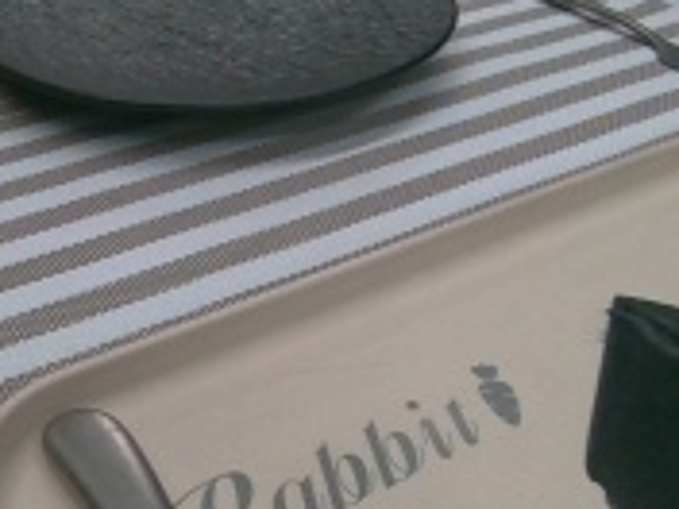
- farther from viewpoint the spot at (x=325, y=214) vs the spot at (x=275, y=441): The spot at (x=325, y=214).
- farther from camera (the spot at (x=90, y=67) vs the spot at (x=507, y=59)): The spot at (x=507, y=59).
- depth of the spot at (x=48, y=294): 0.223 metres.
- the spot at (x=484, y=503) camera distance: 0.183 metres.
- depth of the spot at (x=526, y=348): 0.225 metres.
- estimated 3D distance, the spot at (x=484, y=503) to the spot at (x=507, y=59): 0.238 metres.
